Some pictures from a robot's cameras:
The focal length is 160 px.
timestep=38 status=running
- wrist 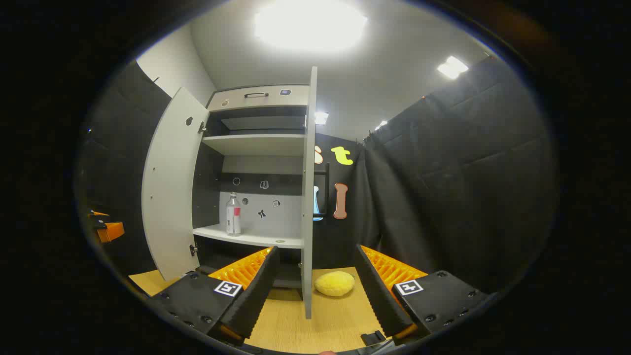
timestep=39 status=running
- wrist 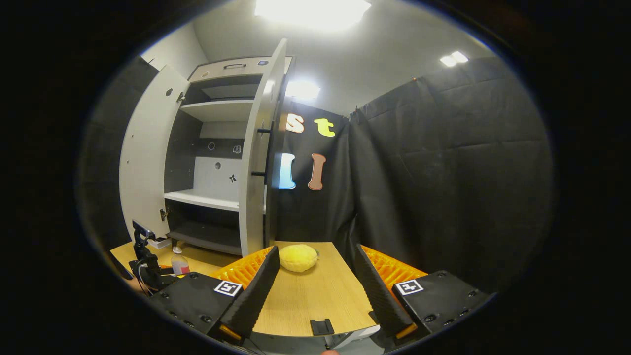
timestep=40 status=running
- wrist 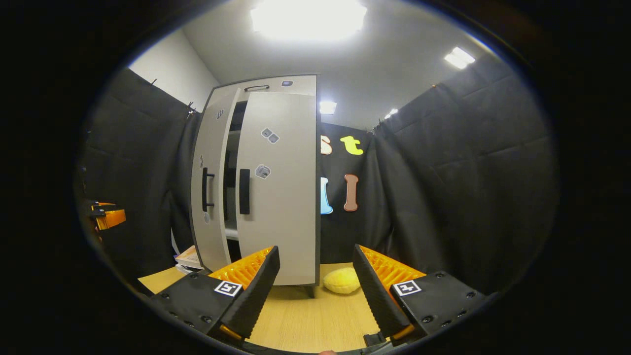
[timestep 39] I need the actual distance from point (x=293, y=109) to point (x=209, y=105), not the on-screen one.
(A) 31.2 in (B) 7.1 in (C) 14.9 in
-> (A)
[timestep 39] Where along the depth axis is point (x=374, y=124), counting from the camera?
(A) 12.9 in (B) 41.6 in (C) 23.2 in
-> (B)
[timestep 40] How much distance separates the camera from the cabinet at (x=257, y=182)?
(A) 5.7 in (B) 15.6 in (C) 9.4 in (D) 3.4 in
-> (B)
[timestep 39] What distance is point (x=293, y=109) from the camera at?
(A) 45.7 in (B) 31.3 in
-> (A)
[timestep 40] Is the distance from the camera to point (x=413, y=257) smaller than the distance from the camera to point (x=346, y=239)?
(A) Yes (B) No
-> (A)
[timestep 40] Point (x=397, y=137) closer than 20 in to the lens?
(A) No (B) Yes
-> (A)
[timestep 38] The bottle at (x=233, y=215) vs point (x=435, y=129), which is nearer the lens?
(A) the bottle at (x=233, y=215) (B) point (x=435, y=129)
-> (A)
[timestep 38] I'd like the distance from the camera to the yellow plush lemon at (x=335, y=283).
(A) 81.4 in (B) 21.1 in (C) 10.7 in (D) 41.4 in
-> (B)
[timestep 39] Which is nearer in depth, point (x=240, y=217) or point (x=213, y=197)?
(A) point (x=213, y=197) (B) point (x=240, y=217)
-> (B)
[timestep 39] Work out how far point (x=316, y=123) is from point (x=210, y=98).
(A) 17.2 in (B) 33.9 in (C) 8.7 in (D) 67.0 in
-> (B)
